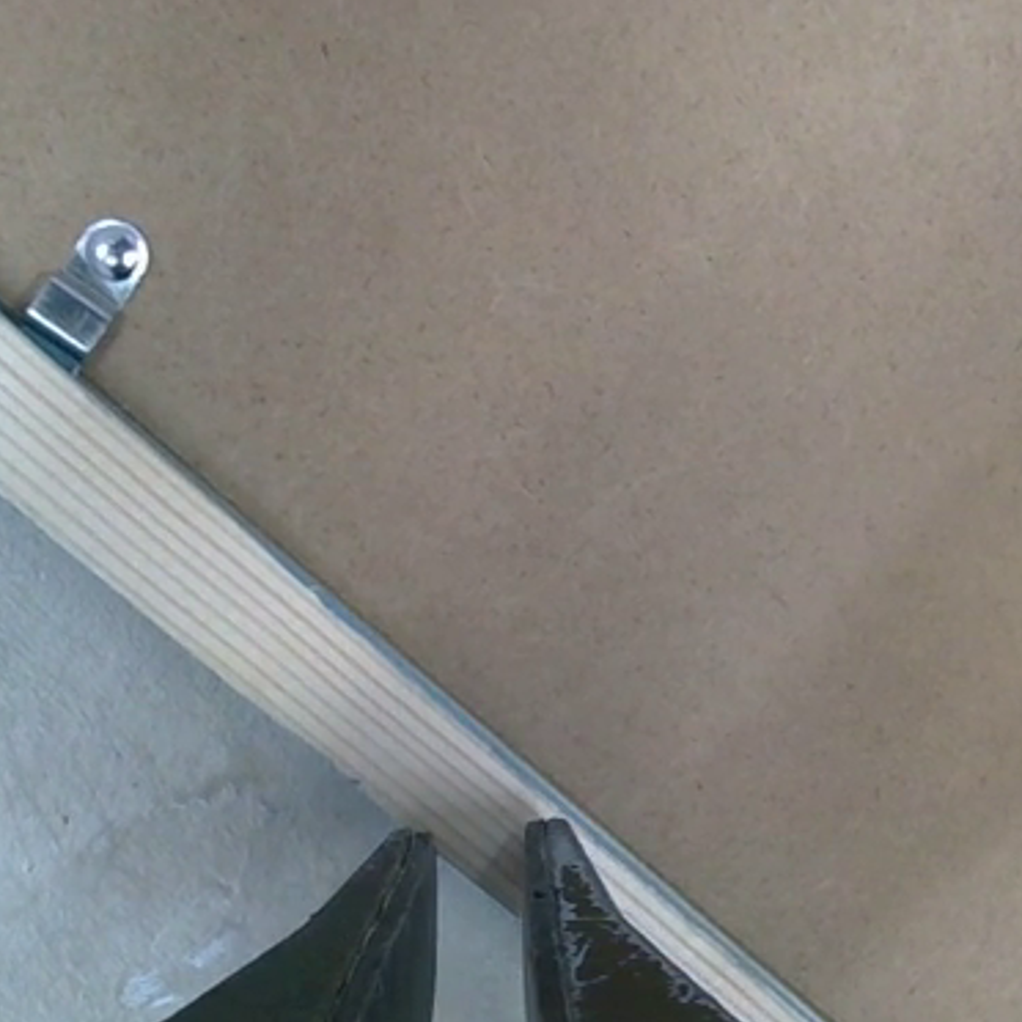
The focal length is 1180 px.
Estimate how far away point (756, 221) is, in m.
0.154
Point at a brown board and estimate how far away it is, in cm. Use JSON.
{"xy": [957, 402], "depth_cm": 16.7}
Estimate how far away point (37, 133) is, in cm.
13.1
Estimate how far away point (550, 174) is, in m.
0.146
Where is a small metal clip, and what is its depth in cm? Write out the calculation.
Location: (83, 295)
Edge pixels: (44, 347), (137, 229)
Size in pixels = √((137 − 44)² + (347 − 229)²) = 150 px
Physical size ≈ 1.7 cm
Depth = focal length × physical size / size in pixels = 1180 × 1.7 / 150 = 13.4 cm
